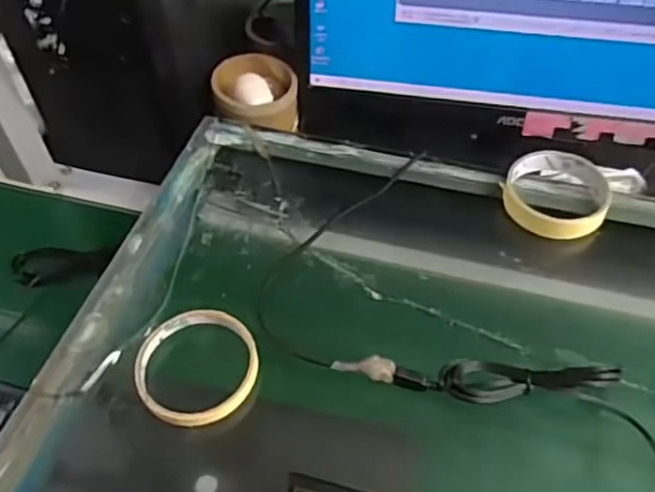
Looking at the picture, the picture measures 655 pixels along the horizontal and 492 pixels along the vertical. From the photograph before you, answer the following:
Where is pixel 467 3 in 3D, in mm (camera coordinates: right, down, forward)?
(126, -218, 589)

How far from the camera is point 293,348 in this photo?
1.543 feet

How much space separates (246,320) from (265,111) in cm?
24.4

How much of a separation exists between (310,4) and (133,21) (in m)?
0.166

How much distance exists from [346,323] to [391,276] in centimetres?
5.3

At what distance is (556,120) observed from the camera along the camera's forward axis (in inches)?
25.16

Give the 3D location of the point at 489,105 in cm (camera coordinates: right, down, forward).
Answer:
(16.2, -14.0, 65.3)

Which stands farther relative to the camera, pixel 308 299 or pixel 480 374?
pixel 308 299

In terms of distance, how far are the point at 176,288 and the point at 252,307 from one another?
6.6 centimetres

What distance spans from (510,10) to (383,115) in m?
0.247

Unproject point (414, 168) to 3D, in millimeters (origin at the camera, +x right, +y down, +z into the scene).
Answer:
(77, -69, 582)

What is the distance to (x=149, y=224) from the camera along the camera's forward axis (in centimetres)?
55.6

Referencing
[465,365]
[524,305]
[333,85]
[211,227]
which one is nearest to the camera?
[465,365]

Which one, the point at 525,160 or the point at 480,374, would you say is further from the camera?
the point at 525,160

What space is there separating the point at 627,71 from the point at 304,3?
0.314 meters

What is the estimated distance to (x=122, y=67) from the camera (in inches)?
23.65

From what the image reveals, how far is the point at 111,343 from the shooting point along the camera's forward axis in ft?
1.575

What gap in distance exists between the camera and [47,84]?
25.60 inches

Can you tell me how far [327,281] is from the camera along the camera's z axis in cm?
50.7

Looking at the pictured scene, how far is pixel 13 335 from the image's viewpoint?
0.635 meters

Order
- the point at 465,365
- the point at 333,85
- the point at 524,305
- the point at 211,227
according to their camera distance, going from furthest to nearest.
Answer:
the point at 333,85 → the point at 211,227 → the point at 524,305 → the point at 465,365

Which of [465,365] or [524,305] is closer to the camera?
[465,365]

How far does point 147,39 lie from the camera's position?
0.574 m
